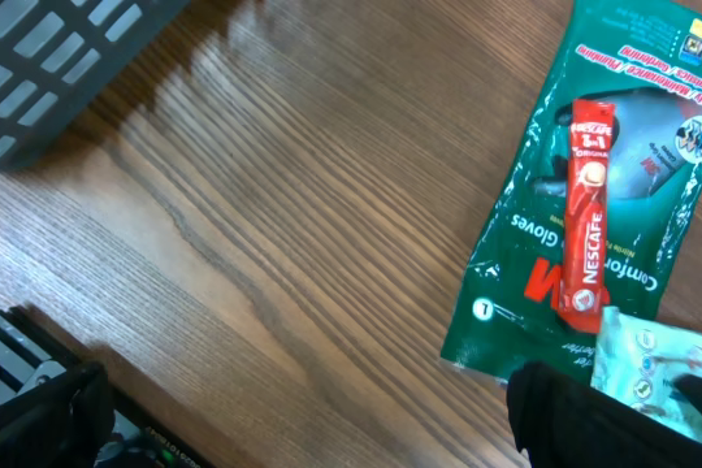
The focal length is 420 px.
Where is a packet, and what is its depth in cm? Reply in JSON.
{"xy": [644, 56], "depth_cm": 28.7}
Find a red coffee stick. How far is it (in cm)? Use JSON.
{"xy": [592, 129], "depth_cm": 28.2}
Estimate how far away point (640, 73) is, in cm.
28.6
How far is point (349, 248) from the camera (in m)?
0.299
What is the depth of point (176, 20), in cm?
30.4
